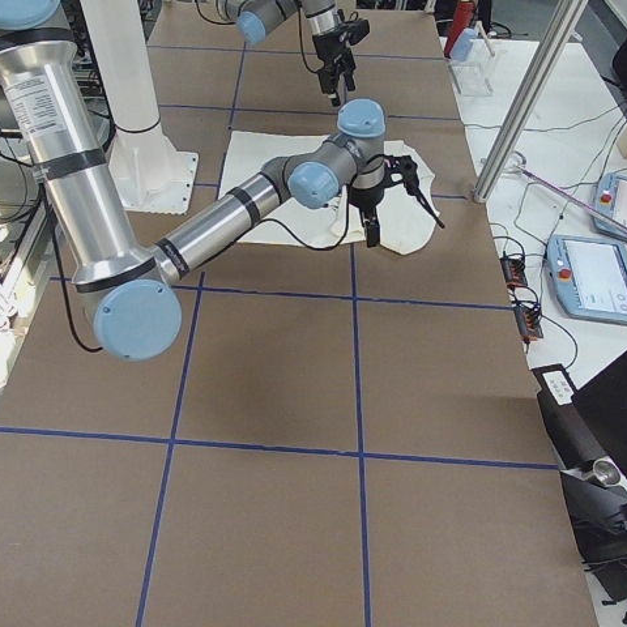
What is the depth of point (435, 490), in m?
0.965
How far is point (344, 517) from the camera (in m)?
0.935
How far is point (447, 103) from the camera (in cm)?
174.4
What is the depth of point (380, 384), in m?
1.099
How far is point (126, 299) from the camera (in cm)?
62.8
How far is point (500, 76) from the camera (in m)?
2.034
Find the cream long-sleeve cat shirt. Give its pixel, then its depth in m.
(402, 218), 1.399 m
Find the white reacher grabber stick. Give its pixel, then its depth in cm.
(517, 162), 170.8 cm
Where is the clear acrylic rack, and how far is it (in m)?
(472, 62), 1.919 m
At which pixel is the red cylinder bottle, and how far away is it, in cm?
(461, 21), 197.6 cm
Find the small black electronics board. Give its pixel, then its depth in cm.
(514, 268), 137.5 cm
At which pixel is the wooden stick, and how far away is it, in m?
(478, 24), 1.919 m
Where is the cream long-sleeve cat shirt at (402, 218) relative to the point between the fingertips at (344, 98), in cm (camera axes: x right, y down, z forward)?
19.1, 29.4, 12.6
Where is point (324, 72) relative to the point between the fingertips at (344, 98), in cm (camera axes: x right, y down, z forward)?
-6.3, -2.3, -9.4
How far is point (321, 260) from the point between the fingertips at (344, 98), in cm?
42.9
